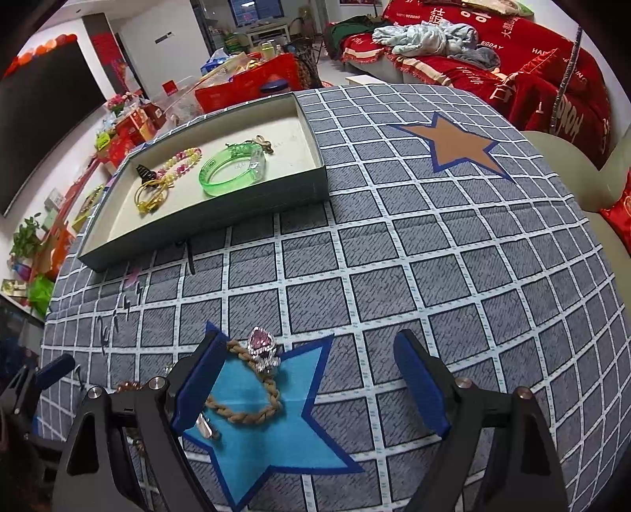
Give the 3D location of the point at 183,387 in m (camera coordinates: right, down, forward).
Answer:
(-0.044, 0.041, 0.069)

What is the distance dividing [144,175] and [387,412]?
366 millimetres

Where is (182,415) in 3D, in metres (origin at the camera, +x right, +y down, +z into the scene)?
(-0.042, 0.048, 0.061)

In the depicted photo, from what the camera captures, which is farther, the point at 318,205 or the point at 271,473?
the point at 318,205

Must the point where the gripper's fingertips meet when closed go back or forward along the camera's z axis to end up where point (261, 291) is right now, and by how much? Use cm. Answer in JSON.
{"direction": "forward", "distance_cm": 3.8}

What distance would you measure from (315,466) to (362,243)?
15.1cm

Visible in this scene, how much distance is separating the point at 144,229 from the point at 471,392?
247mm

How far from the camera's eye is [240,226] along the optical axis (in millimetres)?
202

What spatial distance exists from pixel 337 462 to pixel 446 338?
0.324 feet

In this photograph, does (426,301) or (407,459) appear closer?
(407,459)

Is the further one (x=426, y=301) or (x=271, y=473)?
(x=426, y=301)

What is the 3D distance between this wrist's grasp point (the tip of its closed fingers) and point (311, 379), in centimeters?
2.8

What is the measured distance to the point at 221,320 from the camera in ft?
0.53

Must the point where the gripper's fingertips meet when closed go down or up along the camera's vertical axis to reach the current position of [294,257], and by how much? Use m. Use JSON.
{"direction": "up", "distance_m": 0.045}

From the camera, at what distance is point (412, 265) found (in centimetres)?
15.7

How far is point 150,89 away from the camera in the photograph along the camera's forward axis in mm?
2811

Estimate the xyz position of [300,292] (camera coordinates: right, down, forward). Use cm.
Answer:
(-0.5, 1.5, 16.1)

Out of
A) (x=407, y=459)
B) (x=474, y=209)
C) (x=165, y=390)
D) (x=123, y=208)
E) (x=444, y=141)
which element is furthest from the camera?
(x=123, y=208)

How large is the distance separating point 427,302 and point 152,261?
239 millimetres

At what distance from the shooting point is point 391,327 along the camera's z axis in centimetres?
13.9

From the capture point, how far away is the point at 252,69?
21.38 inches

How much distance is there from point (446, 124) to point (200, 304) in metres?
0.36

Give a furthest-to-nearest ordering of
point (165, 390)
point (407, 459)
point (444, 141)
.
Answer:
1. point (444, 141)
2. point (407, 459)
3. point (165, 390)

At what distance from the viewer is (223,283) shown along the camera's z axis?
175mm

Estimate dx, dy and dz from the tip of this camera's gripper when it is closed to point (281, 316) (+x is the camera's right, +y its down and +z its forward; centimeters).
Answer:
(-1.9, -0.6, 2.6)

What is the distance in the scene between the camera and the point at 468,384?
0.219 feet

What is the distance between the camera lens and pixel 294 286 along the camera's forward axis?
164 mm
